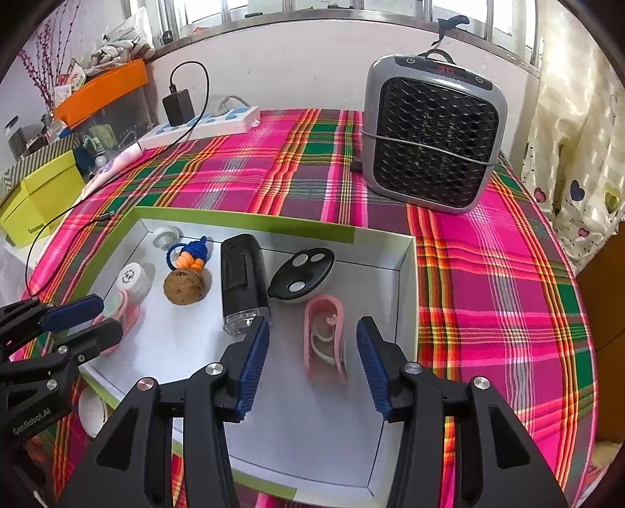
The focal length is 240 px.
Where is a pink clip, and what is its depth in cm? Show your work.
Pixel: (324, 307)
Endpoints: (303, 340), (341, 339)
Size in the image = √((341 − 303)² + (340 − 339)²) = 38 px
Physical size ≈ 2.0 cm
Depth = focal length × physical size / size in the image = 240 × 2.0 / 38 = 12.6 cm
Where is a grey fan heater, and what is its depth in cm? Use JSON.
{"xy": [434, 118], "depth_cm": 13.4}
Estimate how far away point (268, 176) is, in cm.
24.5
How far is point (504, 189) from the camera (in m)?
0.233
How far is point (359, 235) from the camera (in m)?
0.146
